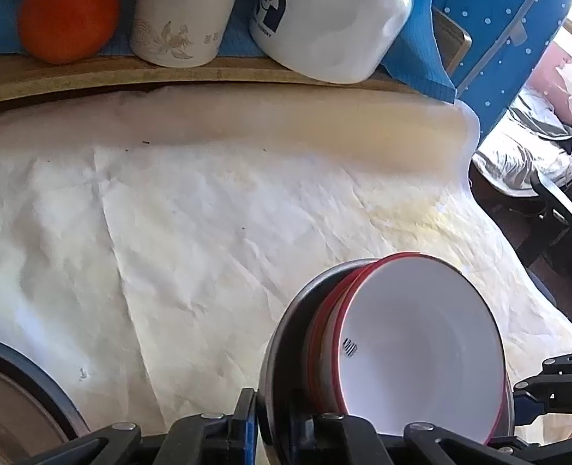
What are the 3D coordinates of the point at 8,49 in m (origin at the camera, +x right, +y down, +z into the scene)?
(-0.191, -0.140, 0.219)

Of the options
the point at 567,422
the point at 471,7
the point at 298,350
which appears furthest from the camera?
the point at 471,7

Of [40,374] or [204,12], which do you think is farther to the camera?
[204,12]

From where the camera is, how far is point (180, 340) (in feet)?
0.693

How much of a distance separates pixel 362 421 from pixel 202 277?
0.162m

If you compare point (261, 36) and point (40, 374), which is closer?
point (40, 374)

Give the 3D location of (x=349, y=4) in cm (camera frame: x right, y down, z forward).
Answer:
(4.4, -16.1, 25.1)

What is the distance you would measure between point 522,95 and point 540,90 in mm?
387

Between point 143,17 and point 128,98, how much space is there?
0.268 feet

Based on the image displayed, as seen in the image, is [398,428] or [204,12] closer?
[398,428]

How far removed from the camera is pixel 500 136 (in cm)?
140.3

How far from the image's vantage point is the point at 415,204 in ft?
1.186

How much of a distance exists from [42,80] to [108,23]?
0.186 ft

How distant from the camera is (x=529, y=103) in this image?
1.878 metres

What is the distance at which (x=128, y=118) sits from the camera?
0.975 feet

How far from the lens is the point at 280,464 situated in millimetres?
114

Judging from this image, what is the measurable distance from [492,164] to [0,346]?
4.980 feet

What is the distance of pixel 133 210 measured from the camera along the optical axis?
25.5 centimetres

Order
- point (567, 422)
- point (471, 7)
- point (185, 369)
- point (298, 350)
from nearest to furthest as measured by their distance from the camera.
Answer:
1. point (298, 350)
2. point (185, 369)
3. point (567, 422)
4. point (471, 7)

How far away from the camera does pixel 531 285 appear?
1.173 ft

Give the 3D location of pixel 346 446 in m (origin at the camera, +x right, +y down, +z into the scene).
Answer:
(0.015, 0.049, 0.085)

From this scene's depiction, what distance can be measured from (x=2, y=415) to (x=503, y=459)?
0.626ft

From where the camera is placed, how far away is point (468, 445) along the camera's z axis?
0.256 ft
